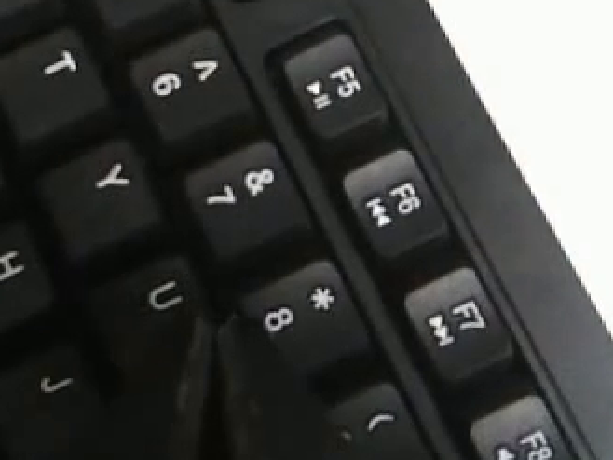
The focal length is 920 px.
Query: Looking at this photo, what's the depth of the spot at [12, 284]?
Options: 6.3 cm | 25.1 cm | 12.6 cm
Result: 12.6 cm
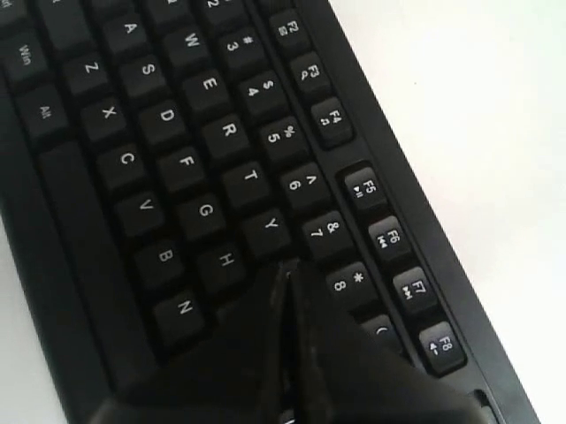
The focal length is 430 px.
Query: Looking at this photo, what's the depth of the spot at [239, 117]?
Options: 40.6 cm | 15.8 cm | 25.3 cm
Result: 15.8 cm
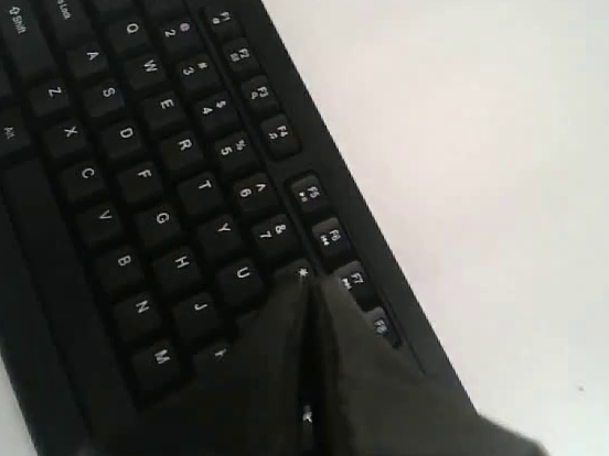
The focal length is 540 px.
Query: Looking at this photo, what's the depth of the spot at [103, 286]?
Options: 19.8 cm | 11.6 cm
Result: 19.8 cm
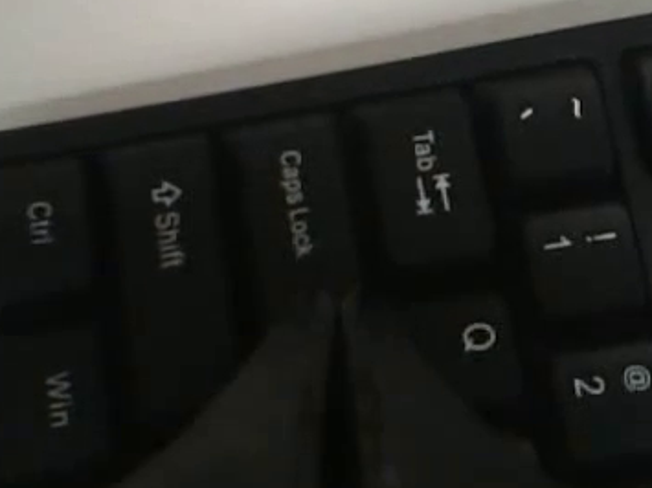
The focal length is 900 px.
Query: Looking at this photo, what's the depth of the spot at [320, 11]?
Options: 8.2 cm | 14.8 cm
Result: 14.8 cm
